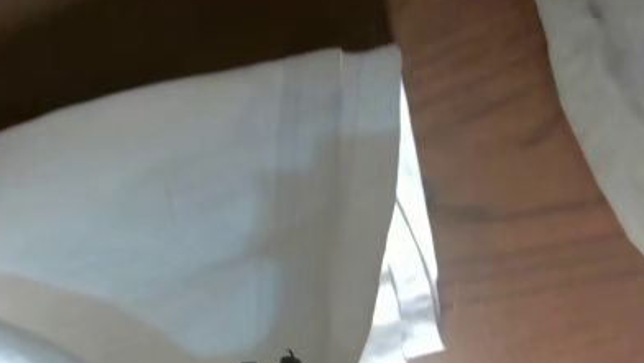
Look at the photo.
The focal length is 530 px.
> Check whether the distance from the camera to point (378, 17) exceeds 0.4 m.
No
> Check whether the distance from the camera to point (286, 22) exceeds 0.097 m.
Yes
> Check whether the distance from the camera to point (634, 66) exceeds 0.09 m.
Yes
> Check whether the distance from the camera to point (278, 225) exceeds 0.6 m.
No
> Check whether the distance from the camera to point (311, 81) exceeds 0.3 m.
No
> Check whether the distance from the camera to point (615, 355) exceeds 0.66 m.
No
